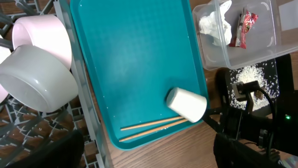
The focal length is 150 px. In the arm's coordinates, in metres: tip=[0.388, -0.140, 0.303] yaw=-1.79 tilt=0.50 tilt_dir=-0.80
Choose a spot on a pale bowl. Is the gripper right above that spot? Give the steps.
Pale bowl: at (37, 77)
Going straight down, the gripper lands at: (114, 92)
Error right in the image: about -0.116 m
Error up in the image: about 0.037 m
Image right, in the arm's axes = (cos(yaw), sin(yaw)) = (cos(-1.79), sin(-1.79)) = (-0.217, -0.976)
Image up, in the arm's axes = (-sin(yaw), cos(yaw)) = (0.976, -0.217)
Move = error right * image right + error up * image up = -0.116 * (-0.217, -0.976) + 0.037 * (0.976, -0.217) = (0.061, 0.105) m
New position = tip + move = (0.388, -0.140) + (0.061, 0.105) = (0.449, -0.035) m
Length of the move = sqrt(0.061^2 + 0.105^2) = 0.121 m
Lined up (within 0.02 m)? 0.121 >= 0.02, so no
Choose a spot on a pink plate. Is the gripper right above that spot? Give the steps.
Pink plate: at (44, 32)
Going straight down, the gripper lands at: (114, 92)
Error right in the image: about -0.115 m
Error up in the image: about 0.106 m
Image right, in the arm's axes = (cos(yaw), sin(yaw)) = (cos(-1.79), sin(-1.79)) = (-0.217, -0.976)
Image up, in the arm's axes = (-sin(yaw), cos(yaw)) = (0.976, -0.217)
Move = error right * image right + error up * image up = -0.115 * (-0.217, -0.976) + 0.106 * (0.976, -0.217) = (0.128, 0.089) m
New position = tip + move = (0.388, -0.140) + (0.128, 0.089) = (0.516, -0.051) m
Length of the move = sqrt(0.128^2 + 0.089^2) = 0.156 m
Lined up (within 0.02 m)? 0.156 >= 0.02, so no
